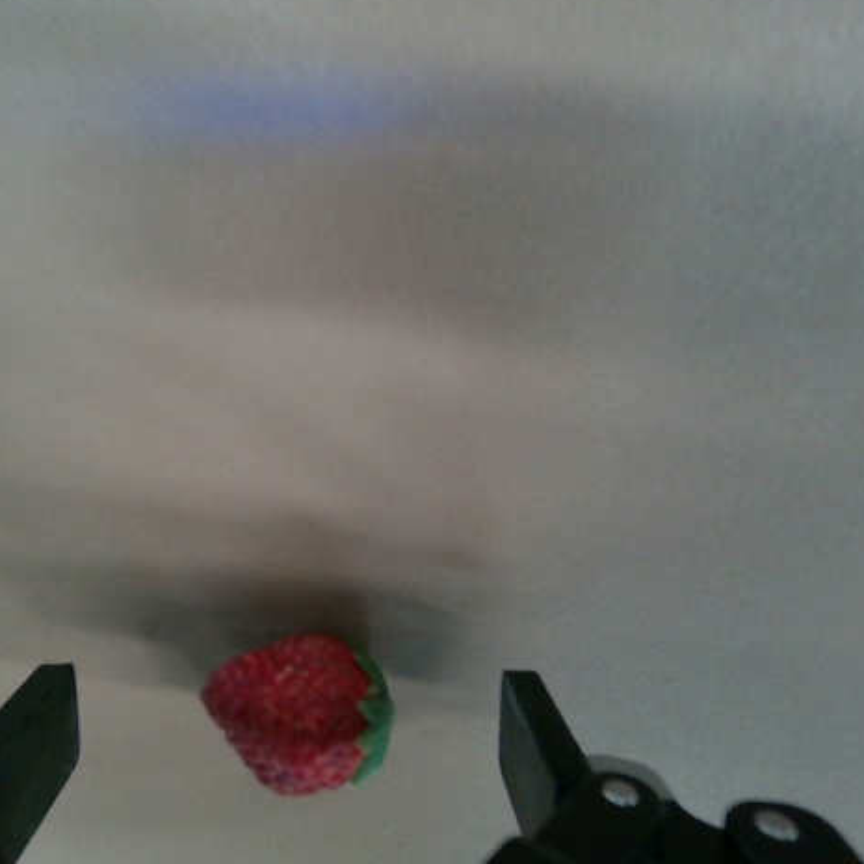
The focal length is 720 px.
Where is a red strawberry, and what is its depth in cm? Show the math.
Position in the image: (303, 706)
Edge pixels: (233, 743), (386, 685)
Apparent size = sqrt((386 - 233)^2 + (743 - 685)^2) = 164 px
Actual size ≈ 3.3 cm
Depth = focal length * actual size / apparent size = 720 * 3.3 / 164 = 14.5 cm
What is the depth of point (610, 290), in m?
0.127
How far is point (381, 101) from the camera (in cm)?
11.5
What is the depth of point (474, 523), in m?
0.150
